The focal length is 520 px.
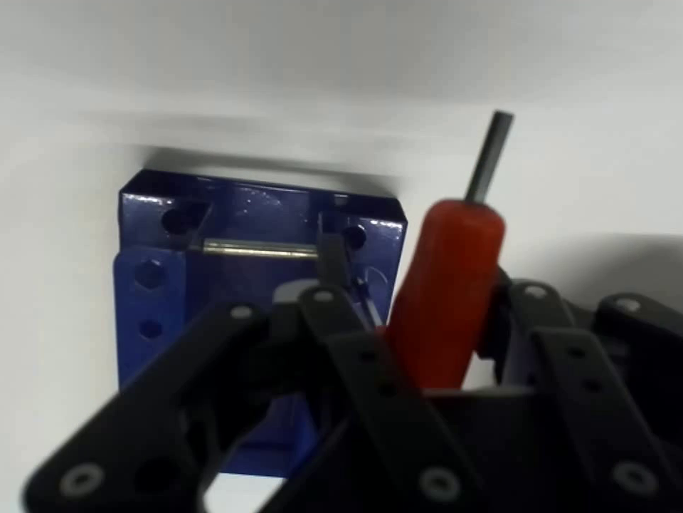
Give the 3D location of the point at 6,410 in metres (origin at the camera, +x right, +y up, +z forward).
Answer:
(-0.183, -0.084, 0.279)

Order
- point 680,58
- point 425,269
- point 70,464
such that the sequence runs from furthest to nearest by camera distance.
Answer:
point 680,58 > point 425,269 > point 70,464

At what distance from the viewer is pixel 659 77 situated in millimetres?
225

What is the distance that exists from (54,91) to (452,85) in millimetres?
172

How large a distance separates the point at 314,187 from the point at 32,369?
0.179m

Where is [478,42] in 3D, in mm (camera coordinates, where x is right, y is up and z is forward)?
(56, 88, 219)

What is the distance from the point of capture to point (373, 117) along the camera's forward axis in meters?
0.229

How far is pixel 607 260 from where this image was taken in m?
0.254

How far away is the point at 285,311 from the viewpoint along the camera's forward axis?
12.6cm

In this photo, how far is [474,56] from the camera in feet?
0.724

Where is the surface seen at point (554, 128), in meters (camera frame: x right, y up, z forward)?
(0.092, 0.056, 0.231)

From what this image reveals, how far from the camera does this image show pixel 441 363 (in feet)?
0.438

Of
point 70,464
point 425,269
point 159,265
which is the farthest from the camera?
point 159,265

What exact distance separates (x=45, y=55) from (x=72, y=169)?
0.049m

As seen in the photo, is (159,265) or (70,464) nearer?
(70,464)

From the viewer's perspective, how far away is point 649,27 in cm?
21.8

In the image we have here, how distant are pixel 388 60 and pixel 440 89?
26 mm

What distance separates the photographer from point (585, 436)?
0.079 metres

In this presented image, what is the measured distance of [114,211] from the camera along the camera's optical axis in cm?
24.1

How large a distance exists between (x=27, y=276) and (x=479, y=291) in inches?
8.80

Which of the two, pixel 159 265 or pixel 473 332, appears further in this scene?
pixel 159 265

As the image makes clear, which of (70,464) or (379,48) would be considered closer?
(70,464)

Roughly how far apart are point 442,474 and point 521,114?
7.61 inches
